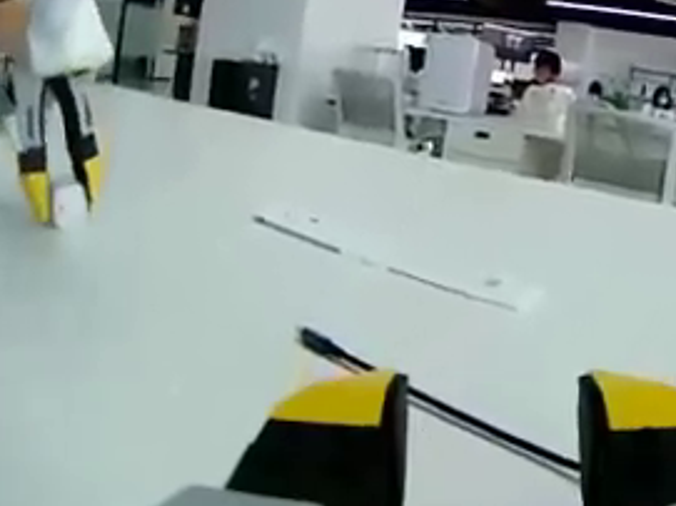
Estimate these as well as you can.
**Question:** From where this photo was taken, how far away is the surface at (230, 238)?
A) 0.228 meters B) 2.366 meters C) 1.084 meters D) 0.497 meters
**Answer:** D

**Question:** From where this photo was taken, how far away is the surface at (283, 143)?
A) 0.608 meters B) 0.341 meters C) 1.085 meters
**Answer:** C

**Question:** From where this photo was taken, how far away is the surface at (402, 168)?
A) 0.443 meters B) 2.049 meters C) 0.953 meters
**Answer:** C

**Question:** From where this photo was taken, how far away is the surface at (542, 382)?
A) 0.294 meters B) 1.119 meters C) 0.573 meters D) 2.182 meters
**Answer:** A

